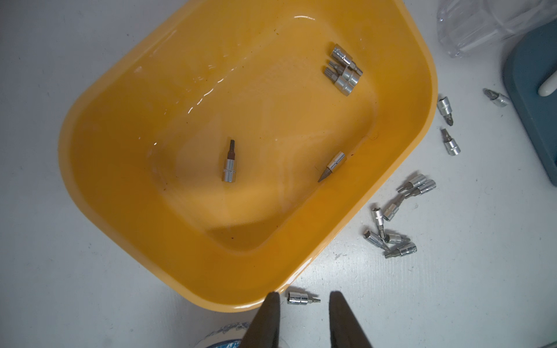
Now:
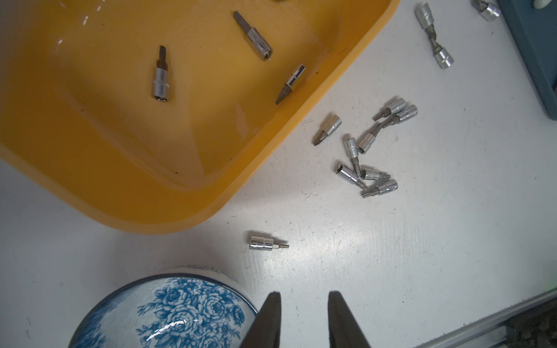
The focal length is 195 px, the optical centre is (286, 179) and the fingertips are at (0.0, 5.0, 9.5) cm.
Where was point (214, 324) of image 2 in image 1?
out of view
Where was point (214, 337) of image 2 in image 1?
out of view
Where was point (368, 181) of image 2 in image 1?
[391, 244]
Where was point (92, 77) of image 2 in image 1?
[175, 164]
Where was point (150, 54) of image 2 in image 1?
[222, 145]
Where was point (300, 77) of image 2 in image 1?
[340, 162]
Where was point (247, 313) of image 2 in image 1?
out of view
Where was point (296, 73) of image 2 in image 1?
[337, 160]
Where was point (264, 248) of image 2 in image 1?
[300, 303]
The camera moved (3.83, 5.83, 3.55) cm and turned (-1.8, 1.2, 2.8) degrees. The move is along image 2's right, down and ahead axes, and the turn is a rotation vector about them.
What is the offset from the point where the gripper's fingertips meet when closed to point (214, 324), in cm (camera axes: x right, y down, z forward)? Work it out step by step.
Same point in image 1: out of view, so can't triangulate
Depth by eye ≈ 17.4 cm
Right of the camera ≈ -6.5 cm
Down from the camera ≈ 12.1 cm
Offset = (right, down, depth) − fingertips = (-6.5, 12.1, 17.4) − (0.0, 5.0, 9.5) = (-6.5, 7.1, 7.9) cm
Is that point where the fingertips would close? no
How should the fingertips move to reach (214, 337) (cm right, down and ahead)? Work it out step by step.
Same point in image 1: out of view, so can't triangulate
Depth by eye ≈ 17.3 cm
Right of the camera ≈ -6.5 cm
Down from the camera ≈ 13.1 cm
Offset = (right, down, depth) − fingertips = (-6.5, 13.1, 17.3) − (0.0, 5.0, 9.5) = (-6.5, 8.1, 7.8) cm
Is that point where the fingertips would close? no
